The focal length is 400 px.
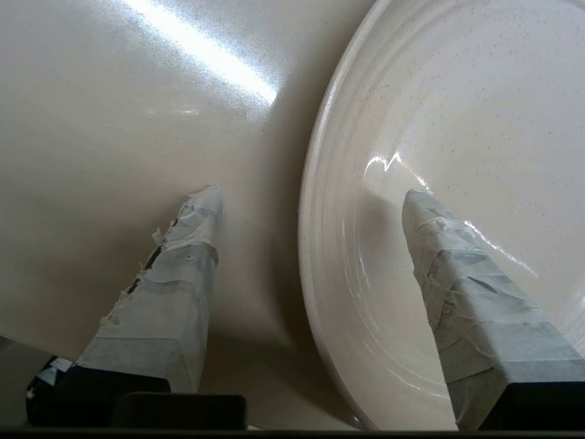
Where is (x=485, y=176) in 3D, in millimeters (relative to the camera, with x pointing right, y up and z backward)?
(60, 13, -125)

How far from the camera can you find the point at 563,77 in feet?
0.424

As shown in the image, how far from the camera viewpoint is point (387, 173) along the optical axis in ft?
0.380

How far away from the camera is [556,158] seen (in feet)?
0.429

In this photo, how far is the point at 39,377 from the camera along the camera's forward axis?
741 mm

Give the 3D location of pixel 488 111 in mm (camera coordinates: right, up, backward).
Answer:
(60, 33, -124)

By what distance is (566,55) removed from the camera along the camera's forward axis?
0.128 meters

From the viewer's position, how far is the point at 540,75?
12.6 centimetres

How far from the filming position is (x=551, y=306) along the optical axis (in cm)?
14.6

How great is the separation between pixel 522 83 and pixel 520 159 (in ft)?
0.077

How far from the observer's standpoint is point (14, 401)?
2.346 feet

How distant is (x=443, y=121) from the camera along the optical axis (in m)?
0.121

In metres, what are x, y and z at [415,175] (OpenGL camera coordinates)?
(0.038, 0.013, -0.124)
